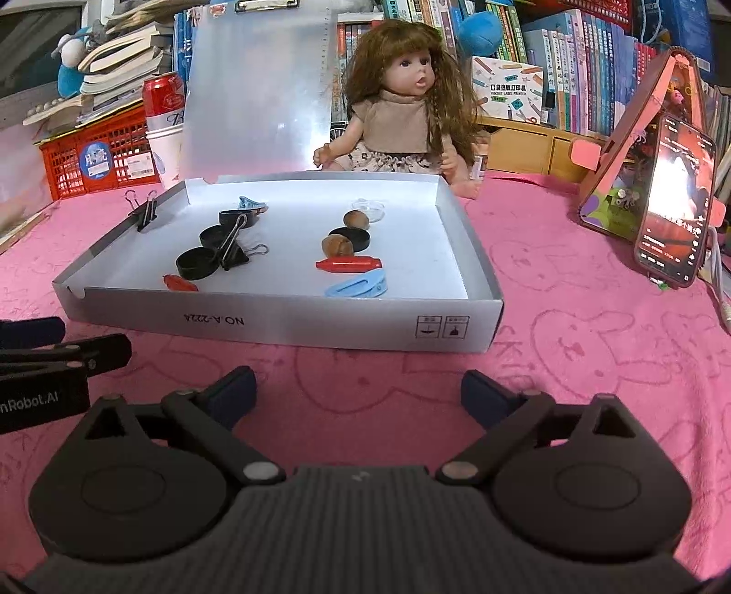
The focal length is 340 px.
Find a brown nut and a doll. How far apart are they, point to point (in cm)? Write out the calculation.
Brown nut: pixel (336, 244), depth ≈ 24.5 cm
Doll: pixel (412, 102), depth ≈ 37.2 cm
Gap across the image ≈ 21.5 cm
Depth gap = 37.2 - 24.5 = 12.7 cm
Total distance = √(gap across the image² + depth gap²) = √(21.5² + 12.7²) = 25.0 cm
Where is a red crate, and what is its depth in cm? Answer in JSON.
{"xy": [123, 133], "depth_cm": 45.1}
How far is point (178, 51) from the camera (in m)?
0.390
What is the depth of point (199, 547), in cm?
3.5
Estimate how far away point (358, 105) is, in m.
0.398
